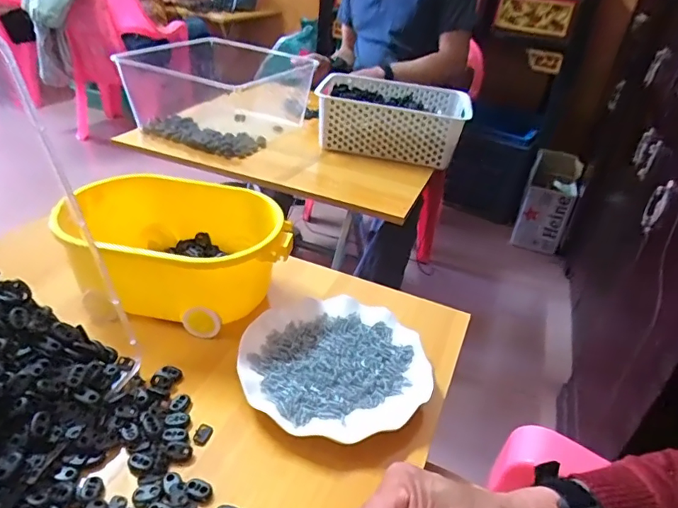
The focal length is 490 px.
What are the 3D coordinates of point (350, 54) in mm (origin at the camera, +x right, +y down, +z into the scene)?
(38, -670, 1644)

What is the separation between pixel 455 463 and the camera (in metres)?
1.265

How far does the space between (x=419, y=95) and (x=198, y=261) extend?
793mm

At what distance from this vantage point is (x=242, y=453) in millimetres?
413

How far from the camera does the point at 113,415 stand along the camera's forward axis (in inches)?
16.28

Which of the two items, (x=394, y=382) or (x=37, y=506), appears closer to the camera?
(x=37, y=506)

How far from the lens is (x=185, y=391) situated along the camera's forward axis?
460 mm

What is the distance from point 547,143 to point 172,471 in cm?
186.6

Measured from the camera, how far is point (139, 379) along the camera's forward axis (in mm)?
467

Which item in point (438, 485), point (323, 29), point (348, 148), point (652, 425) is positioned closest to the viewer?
point (438, 485)

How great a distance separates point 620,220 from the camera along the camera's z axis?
167.6 cm

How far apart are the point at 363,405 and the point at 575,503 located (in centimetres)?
18.8

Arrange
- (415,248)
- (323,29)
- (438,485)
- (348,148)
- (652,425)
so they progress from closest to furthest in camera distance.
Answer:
(438,485) → (652,425) → (348,148) → (415,248) → (323,29)

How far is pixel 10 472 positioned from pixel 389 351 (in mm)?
330

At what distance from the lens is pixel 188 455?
1.327 feet

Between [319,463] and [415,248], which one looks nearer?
[319,463]

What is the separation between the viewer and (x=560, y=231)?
1728mm

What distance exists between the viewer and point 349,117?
961 mm

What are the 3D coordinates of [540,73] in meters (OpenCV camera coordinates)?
(0.742, -0.667, 1.802)

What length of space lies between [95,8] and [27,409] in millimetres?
1837

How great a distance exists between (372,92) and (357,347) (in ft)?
2.468

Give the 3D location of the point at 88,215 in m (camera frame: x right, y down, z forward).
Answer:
(-0.294, -0.045, 0.576)
